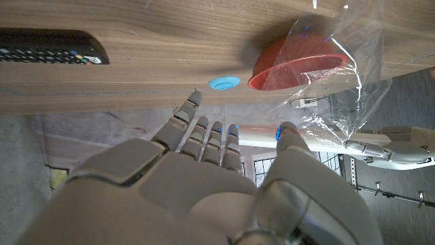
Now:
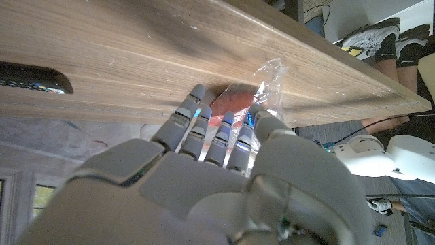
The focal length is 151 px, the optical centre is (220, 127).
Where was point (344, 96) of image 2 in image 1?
out of view
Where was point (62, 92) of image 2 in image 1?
[99, 61]
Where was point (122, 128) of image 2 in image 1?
[156, 113]
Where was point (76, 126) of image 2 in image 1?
[116, 116]
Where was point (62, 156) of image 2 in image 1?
[108, 145]
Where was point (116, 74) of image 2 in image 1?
[152, 27]
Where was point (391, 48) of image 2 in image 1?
out of view
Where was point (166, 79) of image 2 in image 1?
[210, 25]
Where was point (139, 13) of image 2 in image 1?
out of view
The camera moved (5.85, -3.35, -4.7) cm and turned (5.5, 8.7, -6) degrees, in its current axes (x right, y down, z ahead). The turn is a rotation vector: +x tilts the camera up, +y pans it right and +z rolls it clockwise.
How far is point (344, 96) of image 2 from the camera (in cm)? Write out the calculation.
In image 1: out of view, so can't triangulate
Depth by eye ≈ 36.1 cm
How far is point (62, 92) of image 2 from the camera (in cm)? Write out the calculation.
In image 1: (99, 61)
Lens distortion: small
Without the rotation = (99, 61) rotated by (-5.5, -8.7, 6) degrees = (71, 55)
Disparity in y = 55 − 92 = -37 px
Pixels from centre = 55 − 127 = -72 px
Depth = (focal length × move down − pixels from centre × move ahead) / disparity = (151 × (-3.35) − (-72) × (-4.7)) / (-37) = (-505.85 − 338.4) / (-37) = -844.25 / (-37) = 22.8 cm
